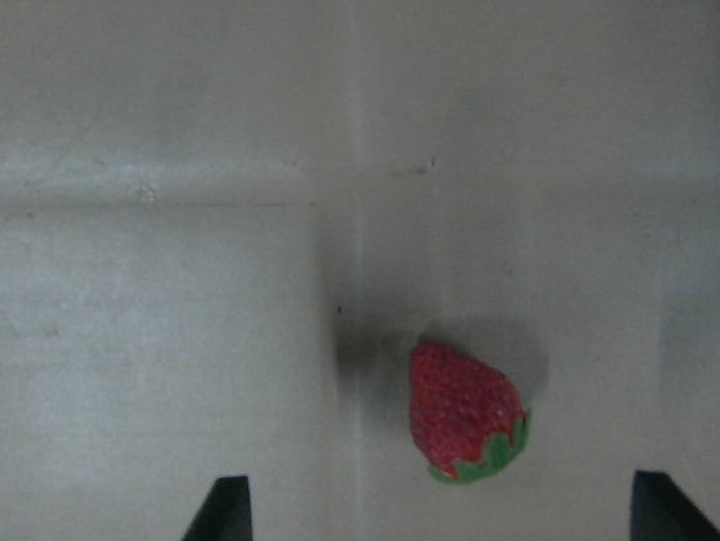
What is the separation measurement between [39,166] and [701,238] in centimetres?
18.1

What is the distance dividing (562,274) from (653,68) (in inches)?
2.35

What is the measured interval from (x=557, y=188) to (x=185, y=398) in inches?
4.76

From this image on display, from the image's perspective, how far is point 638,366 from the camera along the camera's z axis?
18.1 cm

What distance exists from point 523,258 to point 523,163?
0.026m

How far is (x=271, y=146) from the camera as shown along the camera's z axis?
0.167 m

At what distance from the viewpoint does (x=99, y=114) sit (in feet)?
0.541

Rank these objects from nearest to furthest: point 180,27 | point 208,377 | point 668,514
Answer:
point 668,514 → point 180,27 → point 208,377

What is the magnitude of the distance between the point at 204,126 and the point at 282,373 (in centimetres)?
7.1

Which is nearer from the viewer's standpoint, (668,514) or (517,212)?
(668,514)

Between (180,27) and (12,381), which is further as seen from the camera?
(12,381)

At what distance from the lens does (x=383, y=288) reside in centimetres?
17.6

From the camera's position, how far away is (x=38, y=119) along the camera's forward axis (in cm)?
16.5

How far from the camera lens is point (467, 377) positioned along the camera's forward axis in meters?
0.161

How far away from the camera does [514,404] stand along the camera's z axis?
0.159m

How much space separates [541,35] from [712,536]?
0.121 metres

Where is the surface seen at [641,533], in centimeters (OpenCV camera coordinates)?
(6.3, 5.9, 13.8)

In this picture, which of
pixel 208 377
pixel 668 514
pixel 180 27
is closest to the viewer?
pixel 668 514

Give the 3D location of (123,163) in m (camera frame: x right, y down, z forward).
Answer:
(-0.062, -0.028, 0.168)

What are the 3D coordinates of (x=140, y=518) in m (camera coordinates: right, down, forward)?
(-0.066, 0.075, 0.192)

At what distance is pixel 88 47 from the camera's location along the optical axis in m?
0.161

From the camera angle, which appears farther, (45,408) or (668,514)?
(45,408)

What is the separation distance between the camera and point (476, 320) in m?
0.178
